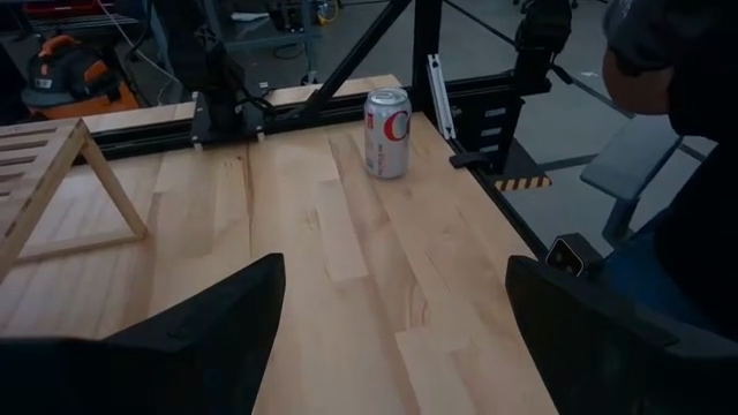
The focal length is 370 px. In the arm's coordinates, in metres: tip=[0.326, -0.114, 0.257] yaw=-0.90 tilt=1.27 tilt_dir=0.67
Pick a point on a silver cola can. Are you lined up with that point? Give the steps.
Silver cola can: pixel (389, 133)
Spot straight below the gripper: below the image
Offset right in the image ≈ 0.011 m
Offset up in the image ≈ 0.393 m
Image right, in the arm's axes = (cos(yaw), sin(yaw)) = (cos(-0.90), sin(-0.90)) = (0.622, -0.783)
Image up, in the arm's axes = (-sin(yaw), cos(yaw)) = (0.783, 0.622)
Move = offset right · image right + offset up · image up = 0.011 · (0.622, -0.783) + 0.393 · (0.783, 0.622) = (0.315, 0.236) m
New position = tip + move = (0.326, -0.114) + (0.315, 0.236) = (0.641, 0.122) m
Distance to move = √(0.315² + 0.236²) = 0.394 m
Lined up (within 0.02 m)? 0.394 ≥ 0.02, so no
